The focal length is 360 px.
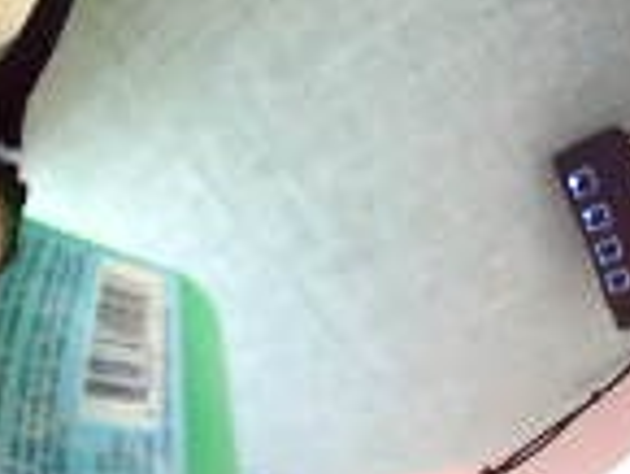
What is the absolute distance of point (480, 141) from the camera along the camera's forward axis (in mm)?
141

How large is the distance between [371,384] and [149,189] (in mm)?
180

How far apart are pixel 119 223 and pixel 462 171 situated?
0.596 ft

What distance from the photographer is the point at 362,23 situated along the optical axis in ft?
0.402

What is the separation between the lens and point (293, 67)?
5.27 inches

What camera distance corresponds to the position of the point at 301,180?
0.519 feet

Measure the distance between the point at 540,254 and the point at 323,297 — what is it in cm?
11.7

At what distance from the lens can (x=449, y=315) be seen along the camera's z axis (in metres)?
0.187

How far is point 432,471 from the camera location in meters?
0.291

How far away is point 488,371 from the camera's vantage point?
20.8 centimetres

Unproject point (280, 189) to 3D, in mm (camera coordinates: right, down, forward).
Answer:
(-16, -22, 162)

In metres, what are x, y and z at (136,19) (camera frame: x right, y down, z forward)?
(-0.081, -0.097, 0.127)

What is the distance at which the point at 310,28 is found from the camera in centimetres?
12.5

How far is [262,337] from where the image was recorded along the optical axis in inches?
8.24

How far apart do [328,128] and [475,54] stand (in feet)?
0.232

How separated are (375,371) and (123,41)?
0.232 meters

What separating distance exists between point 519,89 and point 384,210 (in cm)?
8.2

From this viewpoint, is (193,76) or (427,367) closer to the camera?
(193,76)

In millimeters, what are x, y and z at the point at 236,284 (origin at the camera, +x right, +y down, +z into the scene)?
(-42, 27, 192)

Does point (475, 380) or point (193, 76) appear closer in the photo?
point (193, 76)

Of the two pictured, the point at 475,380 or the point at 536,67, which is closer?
the point at 536,67
